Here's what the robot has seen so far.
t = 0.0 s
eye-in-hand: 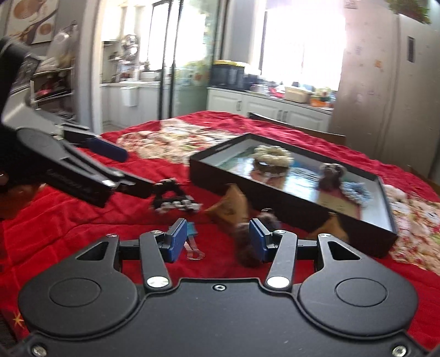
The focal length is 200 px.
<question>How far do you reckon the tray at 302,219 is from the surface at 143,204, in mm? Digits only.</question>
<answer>203</answer>
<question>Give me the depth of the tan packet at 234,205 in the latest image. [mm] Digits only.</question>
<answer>224</answer>
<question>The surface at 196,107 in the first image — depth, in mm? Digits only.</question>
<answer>2362</answer>
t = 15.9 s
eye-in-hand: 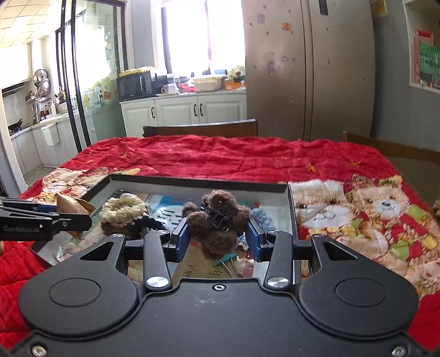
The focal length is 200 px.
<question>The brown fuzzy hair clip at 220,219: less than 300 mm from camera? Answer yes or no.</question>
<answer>Yes</answer>
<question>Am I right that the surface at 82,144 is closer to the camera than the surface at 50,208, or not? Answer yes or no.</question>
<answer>No</answer>
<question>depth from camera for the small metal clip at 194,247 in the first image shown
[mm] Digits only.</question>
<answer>200</answer>
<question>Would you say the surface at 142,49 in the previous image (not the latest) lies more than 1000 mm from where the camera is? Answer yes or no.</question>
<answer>Yes</answer>
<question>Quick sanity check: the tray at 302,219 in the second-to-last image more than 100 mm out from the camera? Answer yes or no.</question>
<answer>Yes</answer>
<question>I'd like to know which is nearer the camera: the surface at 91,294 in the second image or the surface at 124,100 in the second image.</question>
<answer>surface at 91,294 in the second image</answer>
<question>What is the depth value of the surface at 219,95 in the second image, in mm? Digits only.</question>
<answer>1672</answer>
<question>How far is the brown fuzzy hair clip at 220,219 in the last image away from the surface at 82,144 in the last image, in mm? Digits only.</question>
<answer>2057</answer>
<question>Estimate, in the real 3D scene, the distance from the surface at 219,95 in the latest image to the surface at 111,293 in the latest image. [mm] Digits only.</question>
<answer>1770</answer>
